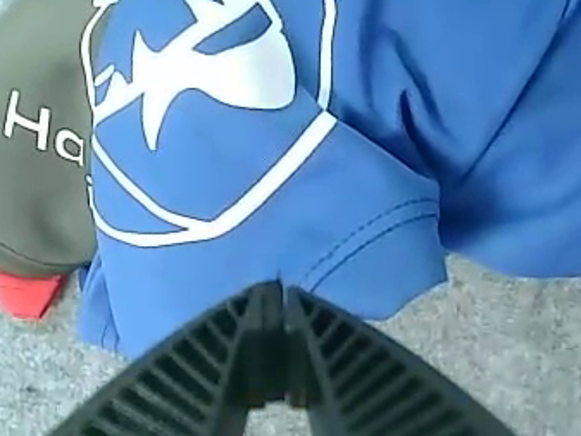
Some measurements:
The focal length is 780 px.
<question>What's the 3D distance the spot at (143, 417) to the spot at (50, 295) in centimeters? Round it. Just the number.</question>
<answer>26</answer>
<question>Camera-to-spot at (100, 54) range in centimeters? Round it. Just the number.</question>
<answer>25</answer>
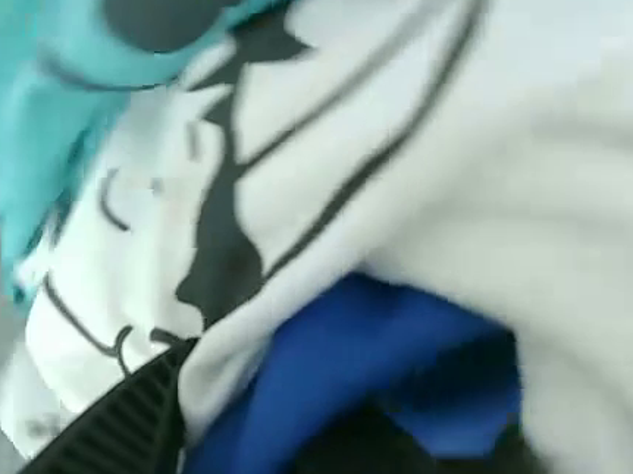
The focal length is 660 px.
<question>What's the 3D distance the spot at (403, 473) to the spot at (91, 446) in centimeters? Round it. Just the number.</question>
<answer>5</answer>
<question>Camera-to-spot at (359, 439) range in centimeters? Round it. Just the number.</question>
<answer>11</answer>
